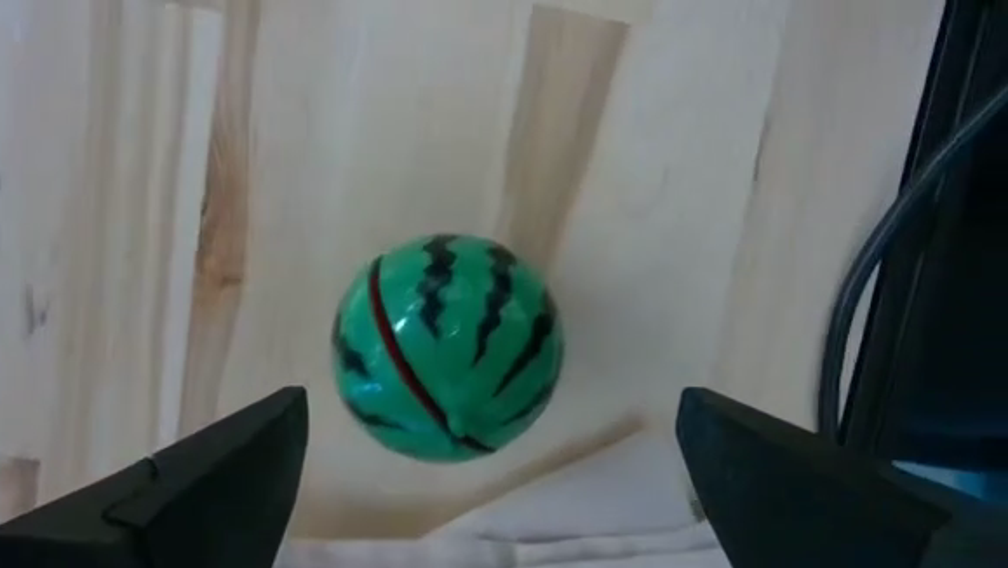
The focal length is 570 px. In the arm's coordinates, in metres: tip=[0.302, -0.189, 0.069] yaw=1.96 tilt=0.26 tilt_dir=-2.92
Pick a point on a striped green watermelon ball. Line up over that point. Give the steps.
Striped green watermelon ball: at (450, 349)
Where the gripper would land: (495, 393)
Gap right in the image ≈ -0.011 m
Gap up in the image ≈ 0.011 m
Image right, in the arm's axes = (cos(yaw), sin(yaw)) = (cos(1.96), sin(1.96)) = (-0.379, 0.925)
Image up, in the arm's axes = (-sin(yaw), cos(yaw)) = (-0.925, -0.379)
Move = gap right · image right + gap up · image up = -0.011 · (-0.379, 0.925) + 0.011 · (-0.925, -0.379) = (-0.006, -0.014) m
New position = tip + move = (0.302, -0.189) + (-0.006, -0.014) = (0.296, -0.203) m
Distance to move = √((-0.006)² + (-0.014)²) = 0.015 m
Lined up already (within 0.02 m)? 0.015 < 0.02, so yes
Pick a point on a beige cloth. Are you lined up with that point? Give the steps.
Beige cloth: at (469, 556)
Where the gripper would land: (495, 393)
Gap right in the image ≈ -0.003 m
Gap up in the image ≈ -0.073 m
Image right, in the arm's axes = (cos(yaw), sin(yaw)) = (cos(1.96), sin(1.96)) = (-0.379, 0.925)
Image up, in the arm's axes = (-sin(yaw), cos(yaw)) = (-0.925, -0.379)
Move = gap right · image right + gap up · image up = -0.003 · (-0.379, 0.925) + (-0.073) · (-0.925, -0.379) = (0.069, 0.025) m
New position = tip + move = (0.302, -0.189) + (0.069, 0.025) = (0.371, -0.164) m
Distance to move = √(0.069² + 0.025²) = 0.073 m
Lined up (within 0.02 m)? 0.073 ≥ 0.02, so no
